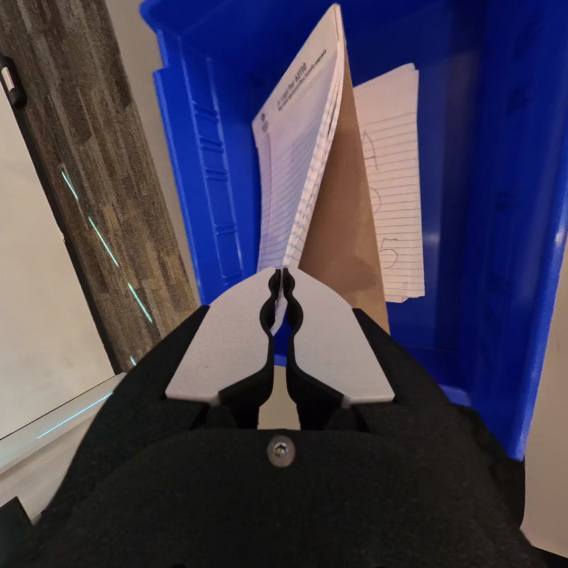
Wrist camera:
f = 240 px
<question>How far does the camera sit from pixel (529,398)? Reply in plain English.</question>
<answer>It's roughly 11.7 cm from the lens.</answer>
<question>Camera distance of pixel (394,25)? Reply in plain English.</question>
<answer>17.4 cm, roughly.</answer>
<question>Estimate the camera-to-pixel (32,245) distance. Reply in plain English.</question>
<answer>I'd say 180.2 cm.</answer>
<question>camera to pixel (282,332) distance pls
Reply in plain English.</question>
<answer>Somewhere near 26.8 cm.</answer>
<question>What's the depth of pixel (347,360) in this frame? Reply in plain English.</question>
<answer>That's 7.4 cm.</answer>
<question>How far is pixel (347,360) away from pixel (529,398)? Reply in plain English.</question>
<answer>I'd say 11.4 cm.</answer>
